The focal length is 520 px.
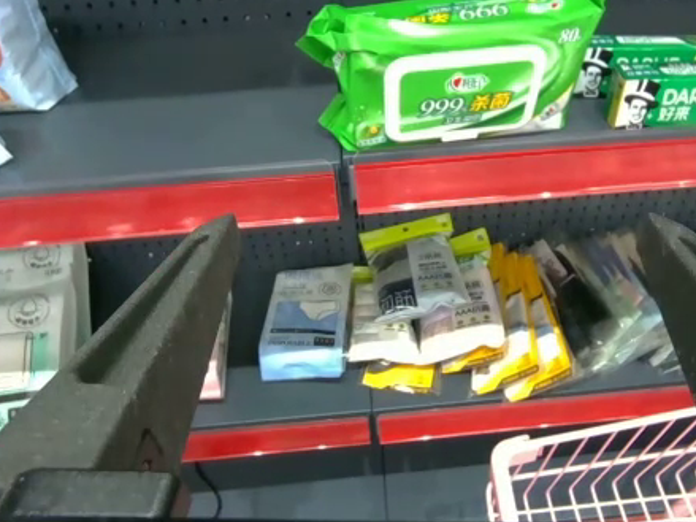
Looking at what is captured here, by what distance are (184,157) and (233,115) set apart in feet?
0.239

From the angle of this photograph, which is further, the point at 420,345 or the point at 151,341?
the point at 420,345

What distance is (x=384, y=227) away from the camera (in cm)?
83.1

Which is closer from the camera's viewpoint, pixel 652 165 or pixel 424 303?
pixel 652 165

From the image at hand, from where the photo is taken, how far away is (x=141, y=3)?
0.612 meters

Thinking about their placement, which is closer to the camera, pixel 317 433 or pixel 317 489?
pixel 317 433

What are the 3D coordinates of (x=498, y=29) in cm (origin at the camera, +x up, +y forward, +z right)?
(15.2, 33.2, 9.9)

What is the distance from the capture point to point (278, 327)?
2.494 feet

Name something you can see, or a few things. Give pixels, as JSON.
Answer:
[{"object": "white wire basket", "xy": [606, 473]}]

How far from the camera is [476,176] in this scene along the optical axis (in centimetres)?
39.7

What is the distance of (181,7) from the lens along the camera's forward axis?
2.010ft

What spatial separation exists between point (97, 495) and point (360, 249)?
0.793 meters

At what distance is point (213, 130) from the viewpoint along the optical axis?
0.466 m

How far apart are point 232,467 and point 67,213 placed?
0.770 meters

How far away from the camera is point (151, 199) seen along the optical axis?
424 mm

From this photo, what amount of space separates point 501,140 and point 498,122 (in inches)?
0.66

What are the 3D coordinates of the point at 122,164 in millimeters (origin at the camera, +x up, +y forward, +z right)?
(78, 440, -181)

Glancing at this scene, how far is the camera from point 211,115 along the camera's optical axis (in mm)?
488
